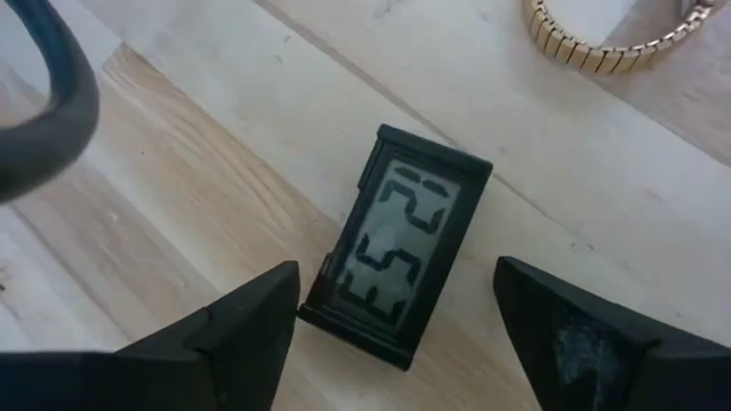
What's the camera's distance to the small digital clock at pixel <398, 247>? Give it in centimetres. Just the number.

10.8

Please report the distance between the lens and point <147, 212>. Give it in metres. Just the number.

0.135

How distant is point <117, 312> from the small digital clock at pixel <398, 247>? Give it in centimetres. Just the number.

10.4

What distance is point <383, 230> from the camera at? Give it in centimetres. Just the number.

10.9

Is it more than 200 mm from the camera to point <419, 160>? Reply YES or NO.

NO

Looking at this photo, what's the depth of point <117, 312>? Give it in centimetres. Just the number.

13.1

